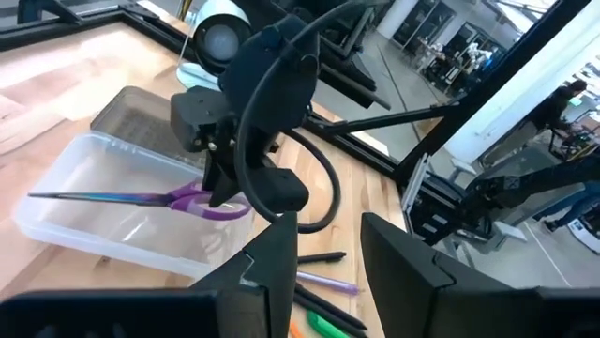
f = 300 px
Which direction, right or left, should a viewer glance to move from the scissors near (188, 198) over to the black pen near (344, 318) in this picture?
Right
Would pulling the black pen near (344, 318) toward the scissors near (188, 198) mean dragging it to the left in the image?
Yes
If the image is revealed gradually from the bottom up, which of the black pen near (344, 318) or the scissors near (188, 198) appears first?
The black pen
